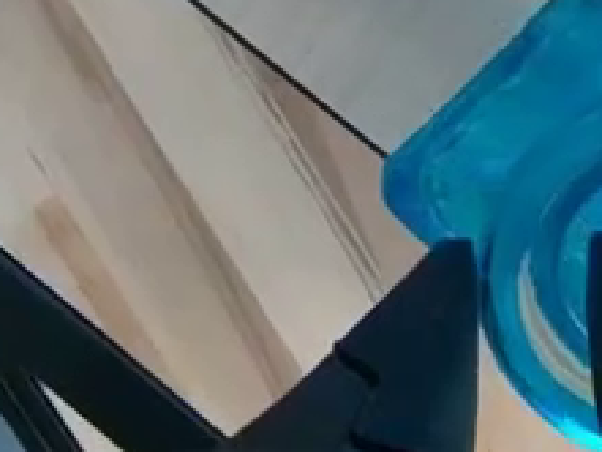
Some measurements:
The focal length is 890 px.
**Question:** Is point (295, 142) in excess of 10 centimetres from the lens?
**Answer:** yep

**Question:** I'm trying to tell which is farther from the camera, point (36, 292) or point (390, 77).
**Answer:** Point (390, 77) lies farther out.

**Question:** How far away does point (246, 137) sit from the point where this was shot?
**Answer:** Estimated at 29.9 centimetres.

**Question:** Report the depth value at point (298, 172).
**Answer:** Looks like 29.6 centimetres.

